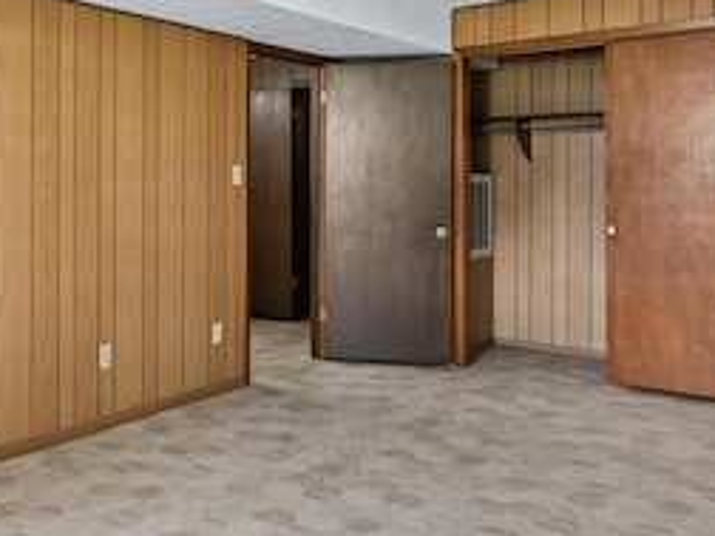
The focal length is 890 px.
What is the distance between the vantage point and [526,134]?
679 centimetres

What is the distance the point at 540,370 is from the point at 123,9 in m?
3.57

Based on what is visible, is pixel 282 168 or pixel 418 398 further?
pixel 282 168

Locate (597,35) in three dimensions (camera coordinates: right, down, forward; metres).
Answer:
(1.35, -1.36, 5.46)

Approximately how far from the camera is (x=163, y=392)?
4746 mm

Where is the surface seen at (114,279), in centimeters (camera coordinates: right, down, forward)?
(-124, 6, 439)

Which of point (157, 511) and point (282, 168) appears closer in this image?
point (157, 511)

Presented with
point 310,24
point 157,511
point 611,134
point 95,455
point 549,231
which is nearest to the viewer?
point 157,511

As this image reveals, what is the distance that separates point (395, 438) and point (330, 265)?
6.71 ft

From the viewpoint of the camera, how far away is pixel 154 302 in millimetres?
4659

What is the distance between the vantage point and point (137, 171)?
449cm

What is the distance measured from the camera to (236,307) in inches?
208

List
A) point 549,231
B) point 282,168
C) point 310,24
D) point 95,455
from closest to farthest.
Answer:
1. point 95,455
2. point 310,24
3. point 549,231
4. point 282,168

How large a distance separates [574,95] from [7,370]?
4.55m

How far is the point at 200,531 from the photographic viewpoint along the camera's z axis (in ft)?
10.2

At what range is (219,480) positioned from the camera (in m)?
3.66

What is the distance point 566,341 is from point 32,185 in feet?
13.9

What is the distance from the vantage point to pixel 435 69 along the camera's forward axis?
19.7 ft

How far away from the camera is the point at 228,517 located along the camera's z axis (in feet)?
10.7

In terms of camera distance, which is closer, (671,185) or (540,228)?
(671,185)

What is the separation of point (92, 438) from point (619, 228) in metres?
3.33

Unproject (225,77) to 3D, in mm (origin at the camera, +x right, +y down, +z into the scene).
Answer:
(-778, -1103, 5080)

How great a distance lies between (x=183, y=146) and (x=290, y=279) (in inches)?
134
